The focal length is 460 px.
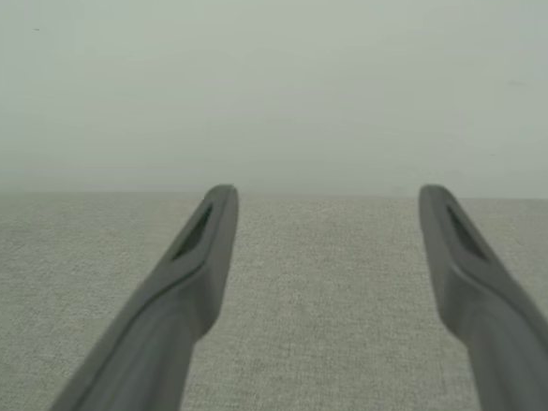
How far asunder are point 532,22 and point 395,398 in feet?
1.61

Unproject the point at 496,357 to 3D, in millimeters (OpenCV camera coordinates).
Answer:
(34, 23, 67)

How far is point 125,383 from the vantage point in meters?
0.07

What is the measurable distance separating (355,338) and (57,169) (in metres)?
0.64

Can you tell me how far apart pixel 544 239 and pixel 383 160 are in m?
0.30

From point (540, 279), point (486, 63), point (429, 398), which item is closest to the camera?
point (429, 398)

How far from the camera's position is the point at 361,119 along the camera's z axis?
61.5 centimetres

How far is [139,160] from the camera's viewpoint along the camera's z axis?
0.72 m

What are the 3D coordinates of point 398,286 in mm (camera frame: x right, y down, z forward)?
(89, 57, 322)

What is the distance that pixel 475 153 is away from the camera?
0.60 meters

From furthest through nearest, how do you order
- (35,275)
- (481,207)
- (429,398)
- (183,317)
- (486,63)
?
(486,63)
(481,207)
(35,275)
(429,398)
(183,317)

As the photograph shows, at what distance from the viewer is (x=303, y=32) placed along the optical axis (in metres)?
0.58

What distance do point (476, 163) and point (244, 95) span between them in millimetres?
339

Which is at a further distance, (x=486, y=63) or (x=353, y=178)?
(x=353, y=178)

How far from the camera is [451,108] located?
0.58 meters

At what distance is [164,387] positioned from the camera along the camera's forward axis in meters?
0.07

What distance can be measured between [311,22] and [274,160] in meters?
0.20

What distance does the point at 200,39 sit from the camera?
613 mm

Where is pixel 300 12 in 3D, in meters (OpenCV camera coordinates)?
(0.033, -0.248, 0.567)

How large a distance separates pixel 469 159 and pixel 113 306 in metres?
0.49

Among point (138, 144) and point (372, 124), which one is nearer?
point (372, 124)

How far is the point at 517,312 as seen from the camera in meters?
0.07

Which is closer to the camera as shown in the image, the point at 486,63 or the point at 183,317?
the point at 183,317
